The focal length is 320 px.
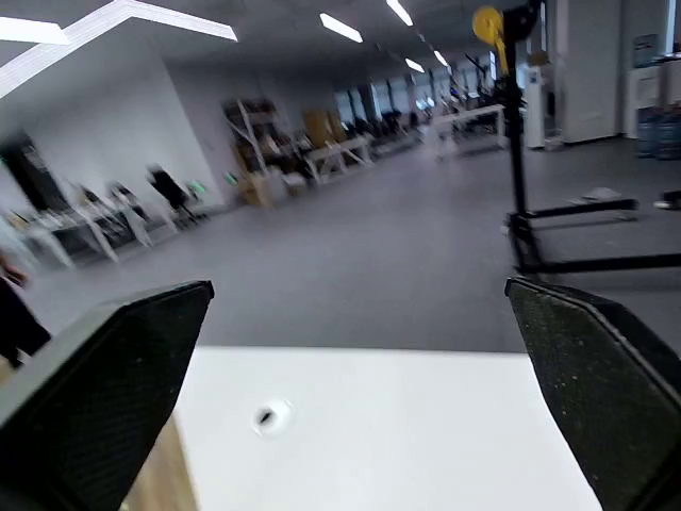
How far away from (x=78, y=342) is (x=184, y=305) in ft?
0.097

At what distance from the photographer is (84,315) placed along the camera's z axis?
0.068 m

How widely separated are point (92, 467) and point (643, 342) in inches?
3.93

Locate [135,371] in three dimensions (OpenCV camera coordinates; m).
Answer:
(-0.044, 0.021, 0.067)

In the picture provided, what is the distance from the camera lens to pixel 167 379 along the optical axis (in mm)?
79

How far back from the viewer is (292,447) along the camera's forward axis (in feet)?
1.261

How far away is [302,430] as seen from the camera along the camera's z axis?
1.319 ft

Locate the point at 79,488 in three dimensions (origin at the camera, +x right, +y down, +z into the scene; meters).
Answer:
(-0.044, 0.035, 0.052)

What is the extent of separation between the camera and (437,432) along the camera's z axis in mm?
355

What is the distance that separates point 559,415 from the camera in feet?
0.249

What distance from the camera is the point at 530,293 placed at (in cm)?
9.0

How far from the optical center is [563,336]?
0.075m

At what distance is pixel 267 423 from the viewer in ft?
1.402

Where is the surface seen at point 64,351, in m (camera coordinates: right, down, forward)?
(-0.049, 0.014, 0.055)

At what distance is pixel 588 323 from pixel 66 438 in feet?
0.312
